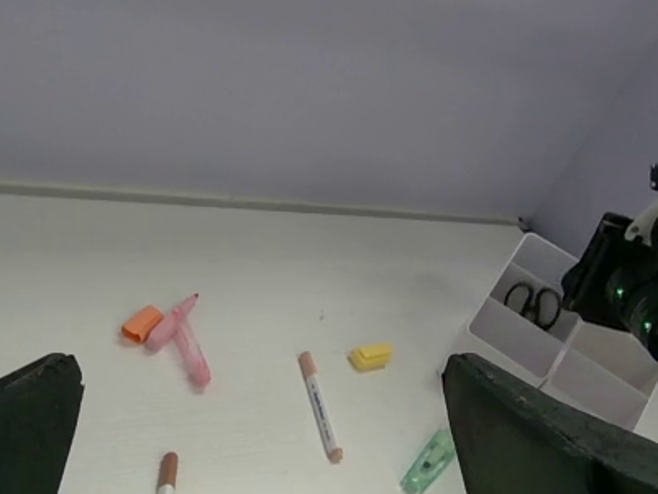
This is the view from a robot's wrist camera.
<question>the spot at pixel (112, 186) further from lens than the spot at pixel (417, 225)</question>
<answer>No</answer>
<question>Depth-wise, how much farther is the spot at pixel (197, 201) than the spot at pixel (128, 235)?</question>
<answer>0.109 m</answer>
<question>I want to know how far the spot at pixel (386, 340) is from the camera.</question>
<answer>0.712 m</answer>
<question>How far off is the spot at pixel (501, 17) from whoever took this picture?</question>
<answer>0.827 m</answer>
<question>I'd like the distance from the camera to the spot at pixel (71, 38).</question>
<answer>0.636 m</answer>
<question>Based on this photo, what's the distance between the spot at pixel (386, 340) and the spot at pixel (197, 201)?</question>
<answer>0.290 m</answer>
